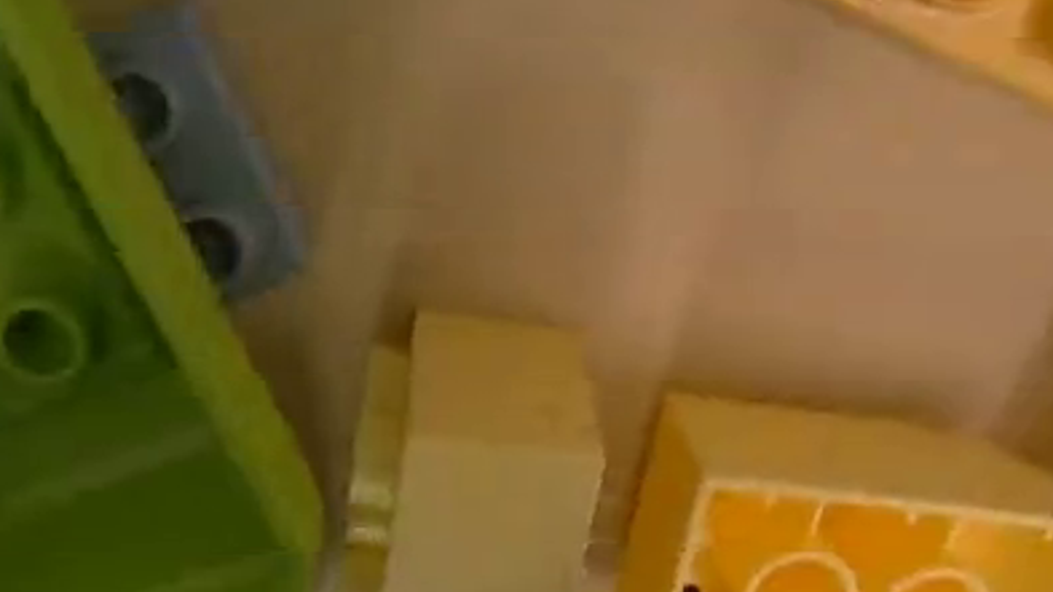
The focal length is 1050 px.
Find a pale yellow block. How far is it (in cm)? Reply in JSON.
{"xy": [505, 454], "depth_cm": 10.0}
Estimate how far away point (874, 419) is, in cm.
13.1
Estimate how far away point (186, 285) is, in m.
0.085
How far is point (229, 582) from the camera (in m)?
0.094
